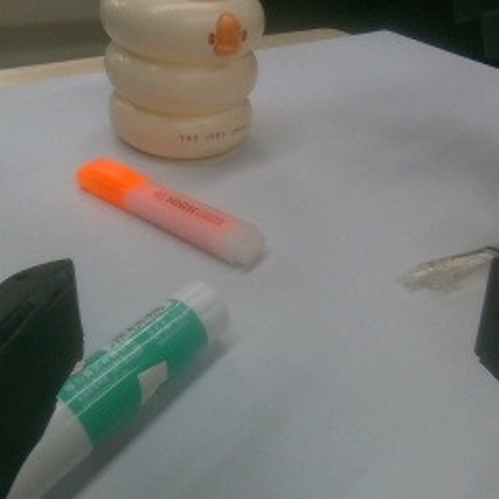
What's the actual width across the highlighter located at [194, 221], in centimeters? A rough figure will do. 2 centimeters
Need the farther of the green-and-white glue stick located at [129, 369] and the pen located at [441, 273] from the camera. the pen
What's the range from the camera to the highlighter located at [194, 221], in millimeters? 238 millimeters
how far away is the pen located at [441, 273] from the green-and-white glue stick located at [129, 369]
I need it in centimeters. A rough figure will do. 17 centimeters
